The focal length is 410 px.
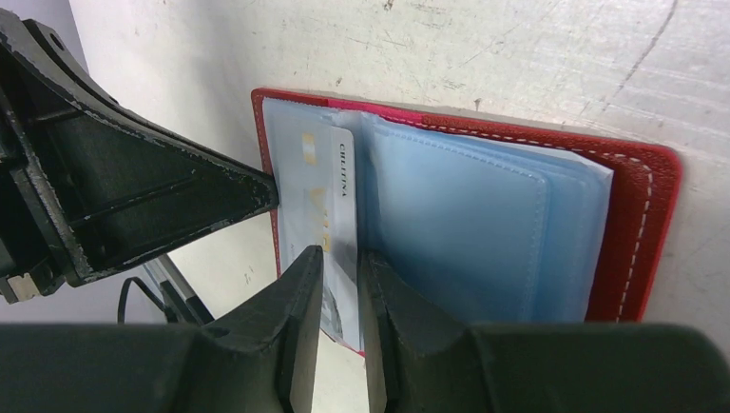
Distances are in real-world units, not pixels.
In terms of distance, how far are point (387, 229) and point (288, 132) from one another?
0.193 feet

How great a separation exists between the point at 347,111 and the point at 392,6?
36 mm

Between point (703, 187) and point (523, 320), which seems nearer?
point (703, 187)

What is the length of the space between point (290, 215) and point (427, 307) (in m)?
0.103

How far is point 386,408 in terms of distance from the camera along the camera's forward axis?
7.1 centimetres

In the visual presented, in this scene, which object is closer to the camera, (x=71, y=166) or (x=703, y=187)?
(x=703, y=187)

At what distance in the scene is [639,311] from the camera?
89 millimetres

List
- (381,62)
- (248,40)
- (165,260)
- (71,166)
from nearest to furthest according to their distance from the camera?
(381,62)
(71,166)
(248,40)
(165,260)

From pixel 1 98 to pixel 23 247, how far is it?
5.1 centimetres

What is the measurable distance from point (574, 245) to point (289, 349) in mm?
64

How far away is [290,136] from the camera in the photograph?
0.535 feet

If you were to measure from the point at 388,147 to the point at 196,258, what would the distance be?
0.938 ft

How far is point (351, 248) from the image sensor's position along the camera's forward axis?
0.148 metres

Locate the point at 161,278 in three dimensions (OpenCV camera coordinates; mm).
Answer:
(-256, 90, 505)

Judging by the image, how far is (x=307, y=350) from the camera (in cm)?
9.6

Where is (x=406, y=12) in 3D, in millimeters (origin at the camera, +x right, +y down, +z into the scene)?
(11, -52, 111)

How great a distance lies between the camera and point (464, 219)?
4.42 inches

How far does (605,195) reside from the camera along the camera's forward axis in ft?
0.277

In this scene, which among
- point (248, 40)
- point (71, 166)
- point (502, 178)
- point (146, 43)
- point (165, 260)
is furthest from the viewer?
point (165, 260)

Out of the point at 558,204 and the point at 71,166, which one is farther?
the point at 71,166

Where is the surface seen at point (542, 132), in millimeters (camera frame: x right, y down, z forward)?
(39, -16, 93)

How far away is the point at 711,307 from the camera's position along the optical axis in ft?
0.264

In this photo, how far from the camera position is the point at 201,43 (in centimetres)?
21.2
